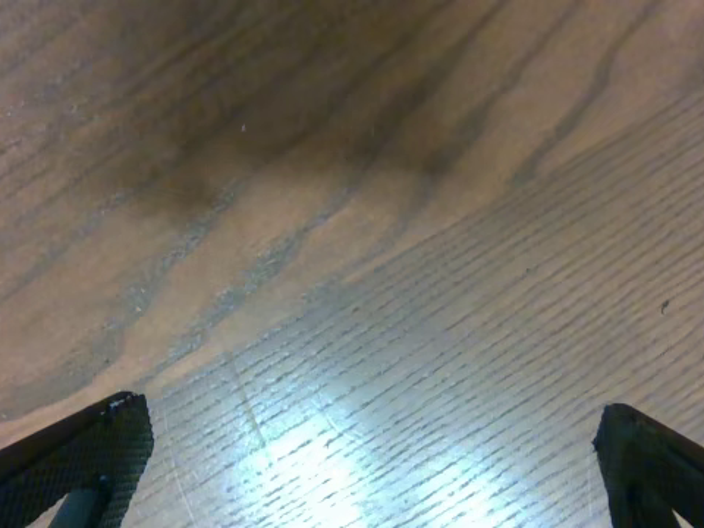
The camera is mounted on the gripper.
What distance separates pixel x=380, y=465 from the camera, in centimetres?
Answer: 17.2 centimetres
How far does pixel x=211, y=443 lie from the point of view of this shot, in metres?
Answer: 0.170 metres
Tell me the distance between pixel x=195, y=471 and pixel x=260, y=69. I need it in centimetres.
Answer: 13.9 centimetres
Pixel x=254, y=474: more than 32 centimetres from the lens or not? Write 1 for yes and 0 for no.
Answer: 0
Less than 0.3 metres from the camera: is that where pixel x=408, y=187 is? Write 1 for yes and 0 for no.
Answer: 1
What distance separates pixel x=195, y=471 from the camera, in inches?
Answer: 6.7 inches
